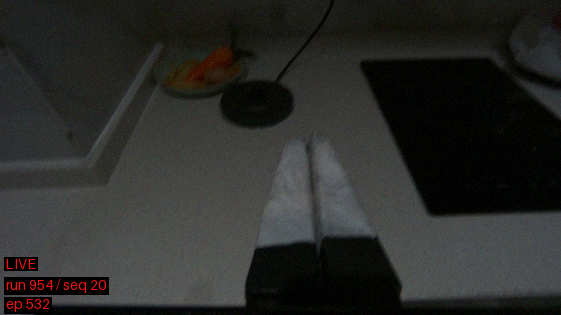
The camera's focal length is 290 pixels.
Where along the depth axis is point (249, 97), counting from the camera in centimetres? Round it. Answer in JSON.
{"estimate_cm": 53}
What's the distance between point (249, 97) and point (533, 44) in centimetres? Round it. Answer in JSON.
{"estimate_cm": 64}
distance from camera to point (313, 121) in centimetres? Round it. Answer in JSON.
{"estimate_cm": 51}
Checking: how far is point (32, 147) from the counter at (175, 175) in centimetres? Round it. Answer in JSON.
{"estimate_cm": 19}
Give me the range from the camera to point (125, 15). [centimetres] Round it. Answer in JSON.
{"estimate_cm": 52}
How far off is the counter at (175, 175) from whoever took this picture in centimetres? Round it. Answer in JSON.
{"estimate_cm": 43}
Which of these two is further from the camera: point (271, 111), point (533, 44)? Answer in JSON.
{"estimate": "point (533, 44)"}
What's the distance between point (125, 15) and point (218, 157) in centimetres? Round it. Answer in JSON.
{"estimate_cm": 33}
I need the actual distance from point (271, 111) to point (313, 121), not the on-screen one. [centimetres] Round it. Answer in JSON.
{"estimate_cm": 8}
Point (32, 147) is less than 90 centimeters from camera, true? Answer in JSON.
{"estimate": true}
